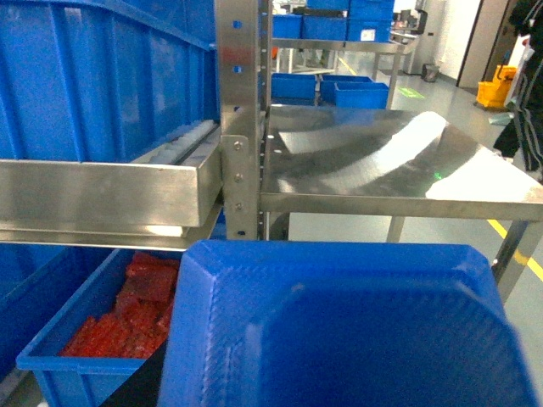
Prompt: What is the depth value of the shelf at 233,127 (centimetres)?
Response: 46.4 cm

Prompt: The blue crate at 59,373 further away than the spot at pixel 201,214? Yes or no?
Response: Yes

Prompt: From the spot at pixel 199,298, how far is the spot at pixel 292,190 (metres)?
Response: 0.547 m

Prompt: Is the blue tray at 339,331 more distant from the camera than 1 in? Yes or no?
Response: Yes

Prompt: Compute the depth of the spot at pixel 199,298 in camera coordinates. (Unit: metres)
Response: 0.073 m

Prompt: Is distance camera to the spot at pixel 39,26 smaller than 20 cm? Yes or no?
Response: No

